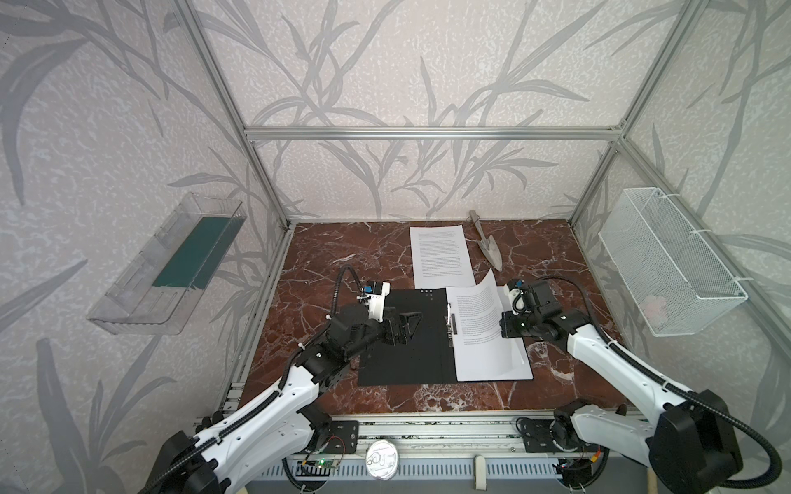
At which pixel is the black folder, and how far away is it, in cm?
(427, 356), 88.3 cm
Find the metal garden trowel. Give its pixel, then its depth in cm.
(486, 243), 116.1 cm
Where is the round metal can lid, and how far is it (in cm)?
(382, 458), 68.1 cm
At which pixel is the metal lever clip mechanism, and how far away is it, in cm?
(451, 328), 92.8 cm
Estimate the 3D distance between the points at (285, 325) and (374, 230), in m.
0.47
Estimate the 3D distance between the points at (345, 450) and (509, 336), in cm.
48.4
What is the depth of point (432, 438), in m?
0.77
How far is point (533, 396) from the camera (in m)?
0.83
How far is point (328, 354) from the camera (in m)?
0.59
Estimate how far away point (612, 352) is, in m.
0.52
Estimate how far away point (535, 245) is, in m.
1.18
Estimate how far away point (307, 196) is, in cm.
118.2
